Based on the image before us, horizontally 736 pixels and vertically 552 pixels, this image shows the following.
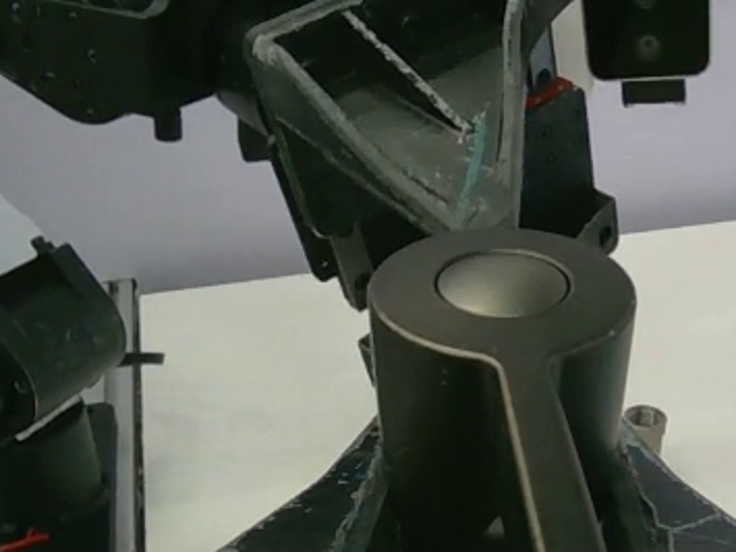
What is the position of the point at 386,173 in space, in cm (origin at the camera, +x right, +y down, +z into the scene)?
(0.5, -2.1, 18.9)

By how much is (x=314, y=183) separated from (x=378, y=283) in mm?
142

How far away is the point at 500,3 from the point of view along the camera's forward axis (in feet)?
0.746

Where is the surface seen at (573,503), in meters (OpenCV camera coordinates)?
(0.018, 0.020, 0.075)

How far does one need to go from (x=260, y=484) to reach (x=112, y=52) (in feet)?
0.974

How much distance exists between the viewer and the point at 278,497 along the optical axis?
21.04 inches

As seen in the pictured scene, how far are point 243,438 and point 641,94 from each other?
0.374 metres

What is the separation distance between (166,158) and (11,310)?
35.2 centimetres

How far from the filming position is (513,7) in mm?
214

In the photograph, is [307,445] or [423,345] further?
[307,445]

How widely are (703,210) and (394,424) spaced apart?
34.58 inches

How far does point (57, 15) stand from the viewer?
0.334 meters

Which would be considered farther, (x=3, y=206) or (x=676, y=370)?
(x=676, y=370)

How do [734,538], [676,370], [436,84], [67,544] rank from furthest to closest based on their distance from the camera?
[676,370] > [67,544] > [436,84] > [734,538]

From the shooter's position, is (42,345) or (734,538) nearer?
(734,538)

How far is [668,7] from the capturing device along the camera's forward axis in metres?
0.283

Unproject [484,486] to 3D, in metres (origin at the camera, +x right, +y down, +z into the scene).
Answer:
(0.012, 0.022, 0.093)

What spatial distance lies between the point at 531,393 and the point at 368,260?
182 millimetres

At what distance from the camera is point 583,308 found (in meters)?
0.094

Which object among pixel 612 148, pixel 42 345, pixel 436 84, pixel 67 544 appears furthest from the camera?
pixel 612 148

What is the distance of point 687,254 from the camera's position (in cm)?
80.9

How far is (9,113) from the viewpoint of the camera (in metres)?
0.746

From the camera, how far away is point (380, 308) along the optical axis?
0.096 metres
